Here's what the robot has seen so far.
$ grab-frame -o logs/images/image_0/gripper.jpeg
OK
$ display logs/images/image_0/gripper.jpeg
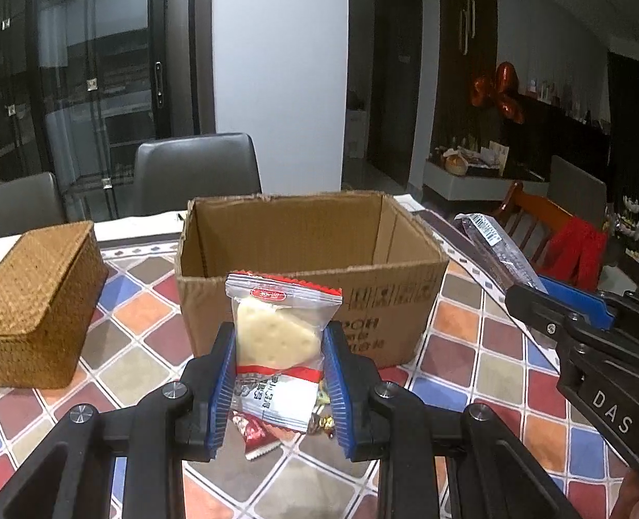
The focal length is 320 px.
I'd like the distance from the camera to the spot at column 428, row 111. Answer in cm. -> 239.0 centimetres
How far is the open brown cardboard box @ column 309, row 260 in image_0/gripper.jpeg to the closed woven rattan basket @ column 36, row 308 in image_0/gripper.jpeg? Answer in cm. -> 34.3 centimetres
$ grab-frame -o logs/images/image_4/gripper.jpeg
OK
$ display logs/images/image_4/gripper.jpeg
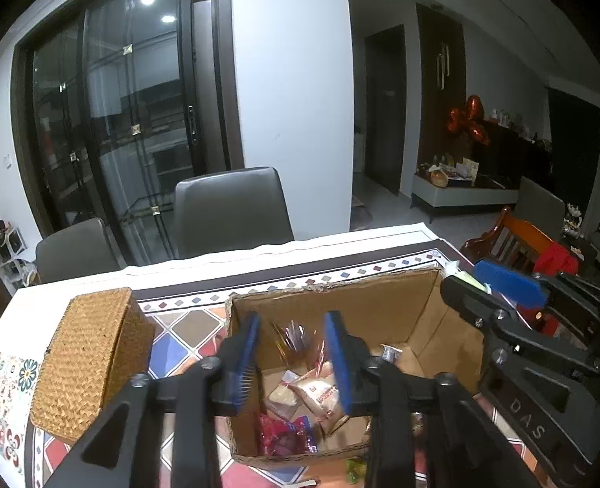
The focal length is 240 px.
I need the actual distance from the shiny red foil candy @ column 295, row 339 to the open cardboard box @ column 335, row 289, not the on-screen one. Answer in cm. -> 7.8 centimetres
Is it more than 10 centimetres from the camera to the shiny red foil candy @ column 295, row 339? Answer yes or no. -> yes
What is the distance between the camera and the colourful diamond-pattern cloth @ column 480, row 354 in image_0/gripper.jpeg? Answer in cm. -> 37.0 centimetres
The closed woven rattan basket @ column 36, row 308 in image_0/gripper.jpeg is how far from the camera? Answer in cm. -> 24.0 centimetres
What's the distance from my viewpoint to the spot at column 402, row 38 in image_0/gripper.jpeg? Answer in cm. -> 247.7 centimetres
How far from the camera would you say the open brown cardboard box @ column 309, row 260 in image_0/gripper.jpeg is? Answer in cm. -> 41.2 centimetres
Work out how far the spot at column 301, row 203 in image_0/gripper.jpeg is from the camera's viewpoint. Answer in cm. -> 36.4 centimetres
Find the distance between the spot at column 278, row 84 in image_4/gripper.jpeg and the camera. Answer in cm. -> 99.6 centimetres
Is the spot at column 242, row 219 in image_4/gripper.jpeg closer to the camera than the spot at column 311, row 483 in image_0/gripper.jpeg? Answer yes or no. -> no
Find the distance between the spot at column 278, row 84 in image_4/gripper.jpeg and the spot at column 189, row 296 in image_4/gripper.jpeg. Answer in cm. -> 105.3 centimetres
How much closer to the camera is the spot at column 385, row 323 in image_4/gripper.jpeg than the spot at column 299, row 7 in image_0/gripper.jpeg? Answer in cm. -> 76.9 centimetres
